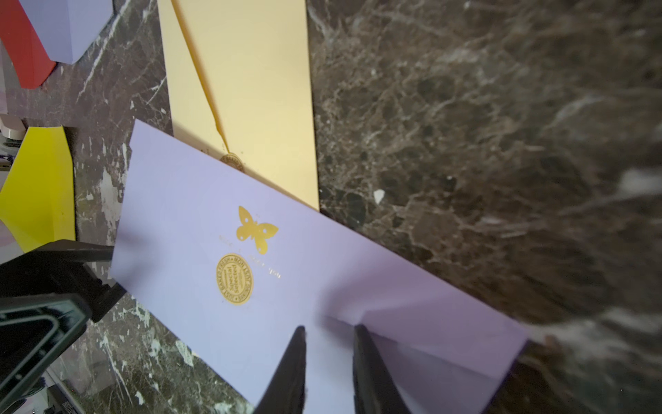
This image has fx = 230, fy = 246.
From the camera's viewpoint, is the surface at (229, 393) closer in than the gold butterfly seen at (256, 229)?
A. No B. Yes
A.
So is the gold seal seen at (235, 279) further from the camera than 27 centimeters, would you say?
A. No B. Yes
A.
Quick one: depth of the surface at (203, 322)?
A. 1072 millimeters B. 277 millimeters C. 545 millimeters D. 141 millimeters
D.
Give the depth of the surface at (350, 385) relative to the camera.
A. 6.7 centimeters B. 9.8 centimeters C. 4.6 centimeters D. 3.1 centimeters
B.
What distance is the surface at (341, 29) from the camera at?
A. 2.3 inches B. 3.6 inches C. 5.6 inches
B.
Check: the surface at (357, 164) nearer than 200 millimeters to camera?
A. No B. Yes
B.
